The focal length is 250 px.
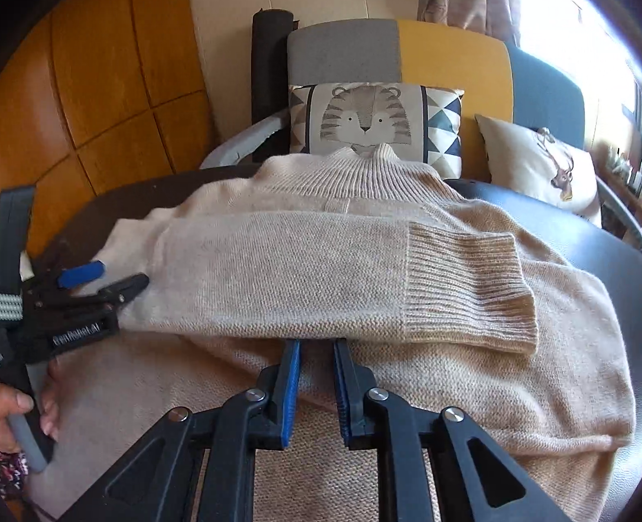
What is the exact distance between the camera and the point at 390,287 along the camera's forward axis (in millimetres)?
131

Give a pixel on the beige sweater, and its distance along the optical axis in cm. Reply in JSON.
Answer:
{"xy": [280, 264], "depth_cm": 15.5}

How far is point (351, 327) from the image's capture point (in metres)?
0.114

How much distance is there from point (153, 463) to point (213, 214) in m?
0.229

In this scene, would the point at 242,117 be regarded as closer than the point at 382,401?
No

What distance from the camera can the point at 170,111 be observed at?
0.778 meters

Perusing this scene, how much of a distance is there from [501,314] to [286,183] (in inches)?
9.02

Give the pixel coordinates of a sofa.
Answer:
(451,56)

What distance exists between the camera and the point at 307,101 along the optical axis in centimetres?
62.6

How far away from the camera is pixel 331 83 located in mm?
654

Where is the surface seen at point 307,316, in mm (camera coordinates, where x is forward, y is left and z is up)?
(122, 7, -28)

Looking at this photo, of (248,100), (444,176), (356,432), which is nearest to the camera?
(356,432)

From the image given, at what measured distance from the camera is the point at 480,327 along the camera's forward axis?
109mm

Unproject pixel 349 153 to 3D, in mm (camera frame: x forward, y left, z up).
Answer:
(310, -38, 144)

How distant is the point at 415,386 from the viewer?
0.099m

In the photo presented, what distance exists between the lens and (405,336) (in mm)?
108

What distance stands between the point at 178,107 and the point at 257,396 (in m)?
1.196

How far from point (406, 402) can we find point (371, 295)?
6.6 cm

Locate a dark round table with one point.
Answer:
(525,198)

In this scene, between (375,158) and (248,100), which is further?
(248,100)
